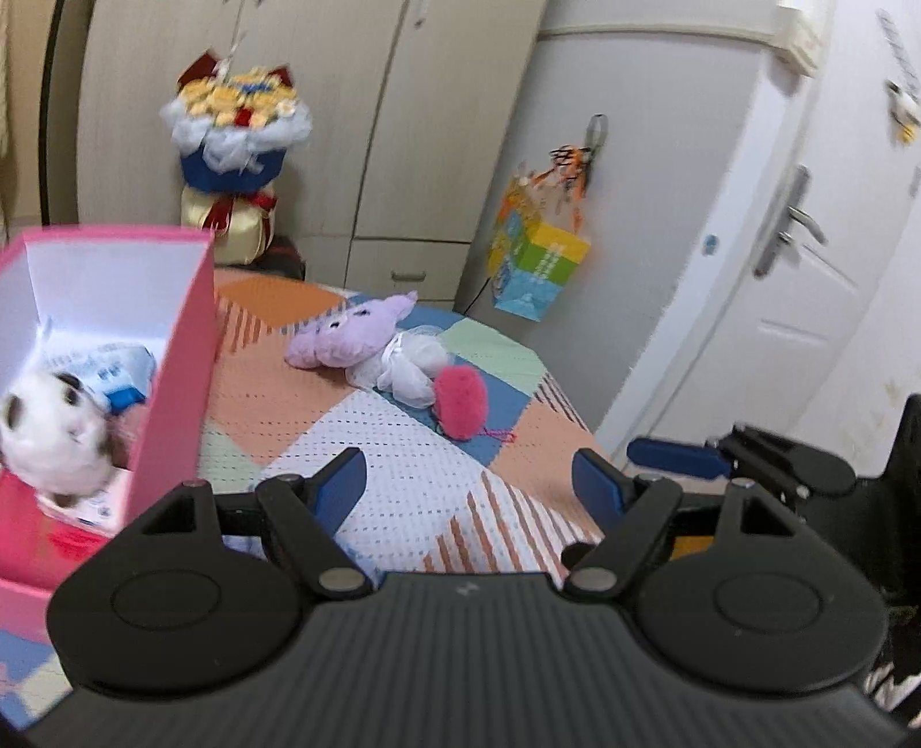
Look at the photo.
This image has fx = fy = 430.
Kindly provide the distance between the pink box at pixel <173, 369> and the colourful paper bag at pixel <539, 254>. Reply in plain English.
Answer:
roughly 66.5 centimetres
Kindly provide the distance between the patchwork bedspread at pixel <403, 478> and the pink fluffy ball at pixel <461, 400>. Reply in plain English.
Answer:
roughly 7.7 centimetres
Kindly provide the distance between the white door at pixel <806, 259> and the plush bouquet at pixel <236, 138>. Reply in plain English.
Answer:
roughly 108.0 centimetres
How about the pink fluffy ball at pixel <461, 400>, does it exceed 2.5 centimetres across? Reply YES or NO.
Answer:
YES
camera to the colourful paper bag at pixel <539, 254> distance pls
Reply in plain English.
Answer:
Close to 75.9 centimetres.
